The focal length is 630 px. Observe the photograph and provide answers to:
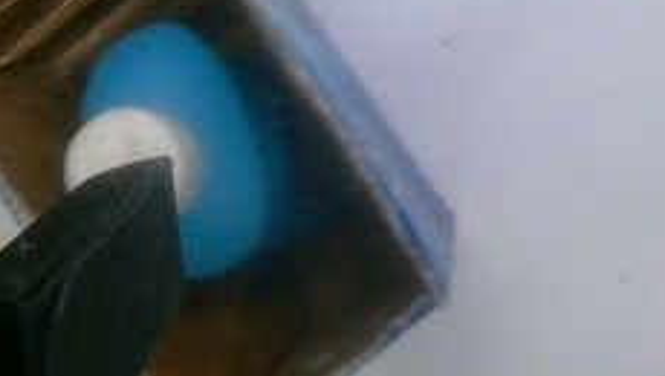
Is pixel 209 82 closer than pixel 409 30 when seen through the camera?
Yes

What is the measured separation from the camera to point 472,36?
1.100 feet

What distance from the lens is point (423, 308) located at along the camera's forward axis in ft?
0.607

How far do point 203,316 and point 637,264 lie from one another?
0.754 feet

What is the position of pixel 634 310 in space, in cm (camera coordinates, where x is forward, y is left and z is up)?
(33.6, -16.5, -6.7)

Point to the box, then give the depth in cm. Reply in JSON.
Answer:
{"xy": [371, 157], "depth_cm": 19.4}

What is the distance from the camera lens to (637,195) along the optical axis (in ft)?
1.081

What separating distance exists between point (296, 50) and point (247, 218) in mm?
52

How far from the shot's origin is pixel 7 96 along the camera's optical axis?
0.760 feet

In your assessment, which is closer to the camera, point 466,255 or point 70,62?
point 70,62

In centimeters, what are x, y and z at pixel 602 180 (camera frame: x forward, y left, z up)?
(33.2, -14.7, 0.4)

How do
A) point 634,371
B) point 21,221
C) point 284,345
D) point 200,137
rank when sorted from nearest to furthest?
point 200,137 → point 21,221 → point 284,345 → point 634,371

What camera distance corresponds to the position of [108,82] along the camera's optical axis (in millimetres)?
201

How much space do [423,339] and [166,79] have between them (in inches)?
8.85

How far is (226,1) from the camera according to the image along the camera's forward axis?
297 millimetres

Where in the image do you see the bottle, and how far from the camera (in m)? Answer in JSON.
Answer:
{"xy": [198, 146], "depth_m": 0.180}

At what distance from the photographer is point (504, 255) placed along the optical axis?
0.344m

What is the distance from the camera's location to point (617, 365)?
0.340 meters

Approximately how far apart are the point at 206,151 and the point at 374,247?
0.179m
